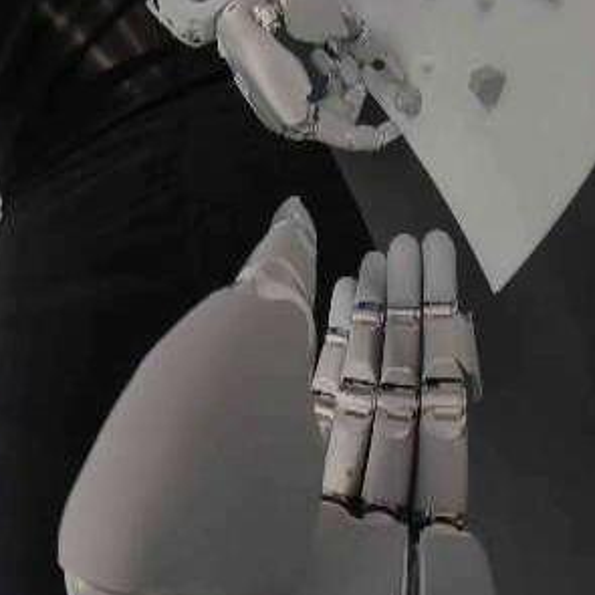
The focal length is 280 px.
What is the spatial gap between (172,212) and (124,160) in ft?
1.401

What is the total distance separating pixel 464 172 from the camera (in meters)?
0.204

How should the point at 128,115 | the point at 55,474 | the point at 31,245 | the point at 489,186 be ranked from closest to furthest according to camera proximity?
the point at 489,186 → the point at 55,474 → the point at 31,245 → the point at 128,115

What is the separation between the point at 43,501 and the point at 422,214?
1.031m

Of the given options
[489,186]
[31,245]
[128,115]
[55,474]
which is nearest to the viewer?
[489,186]

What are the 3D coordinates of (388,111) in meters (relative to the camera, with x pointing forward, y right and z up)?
(0.291, 0.107, 0.172)

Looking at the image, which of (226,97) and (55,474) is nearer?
(55,474)

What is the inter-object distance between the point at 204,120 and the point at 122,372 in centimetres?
89.0

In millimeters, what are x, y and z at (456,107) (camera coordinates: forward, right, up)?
(191, 131, 125)

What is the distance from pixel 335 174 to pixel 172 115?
31.00 inches

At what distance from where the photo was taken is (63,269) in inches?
31.13

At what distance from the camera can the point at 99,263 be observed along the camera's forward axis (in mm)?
795

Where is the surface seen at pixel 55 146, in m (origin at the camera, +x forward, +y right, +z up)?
(1.055, -1.266, 0.710)

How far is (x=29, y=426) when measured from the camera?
55.9 centimetres

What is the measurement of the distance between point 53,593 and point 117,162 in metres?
1.281

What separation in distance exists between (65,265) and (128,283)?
0.335m

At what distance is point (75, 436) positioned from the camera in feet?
1.873

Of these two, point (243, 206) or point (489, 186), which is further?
point (243, 206)

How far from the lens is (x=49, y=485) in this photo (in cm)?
50.2

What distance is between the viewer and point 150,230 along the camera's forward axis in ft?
2.756

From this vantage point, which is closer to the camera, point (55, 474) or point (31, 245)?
point (55, 474)

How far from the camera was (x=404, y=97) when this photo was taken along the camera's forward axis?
234 millimetres

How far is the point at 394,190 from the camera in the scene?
34.9 centimetres
